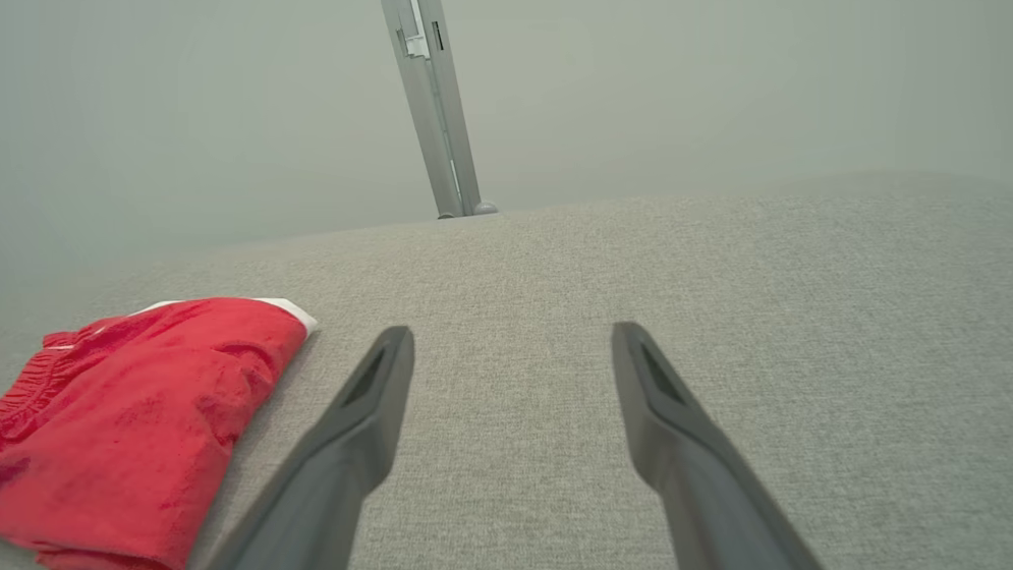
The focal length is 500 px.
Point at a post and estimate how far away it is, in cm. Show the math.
Pixel: (429, 87)
Opposite edges: (402, 80), (454, 67)
Span in pixels = √((454 − 402)² + (80 − 67)²) = 54 px
True span ≈ 7.6 cm
Distance = focal length × true span ÷ span in pixels = 500 × 7.6 ÷ 54 = 70.4 cm
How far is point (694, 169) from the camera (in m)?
0.733
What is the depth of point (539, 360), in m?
0.265
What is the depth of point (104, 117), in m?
0.770
